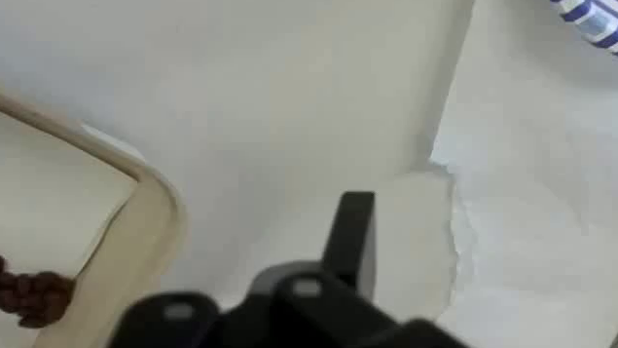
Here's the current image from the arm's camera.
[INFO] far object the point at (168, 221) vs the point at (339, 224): point at (168, 221)
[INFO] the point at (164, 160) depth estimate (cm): 34.3
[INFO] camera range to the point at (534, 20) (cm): 31.4
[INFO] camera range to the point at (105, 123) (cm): 33.4
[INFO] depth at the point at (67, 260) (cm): 36.5
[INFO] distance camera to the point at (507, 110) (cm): 33.5
